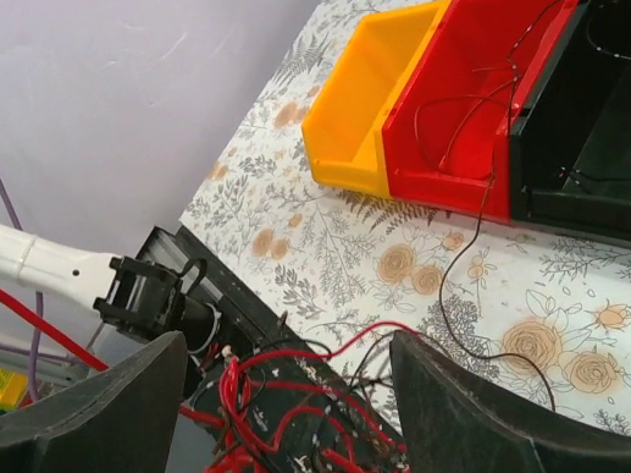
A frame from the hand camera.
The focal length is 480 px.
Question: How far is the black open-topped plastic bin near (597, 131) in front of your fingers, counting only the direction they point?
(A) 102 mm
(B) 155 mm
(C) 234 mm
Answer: (C)

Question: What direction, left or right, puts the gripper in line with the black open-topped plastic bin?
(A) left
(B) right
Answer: (B)

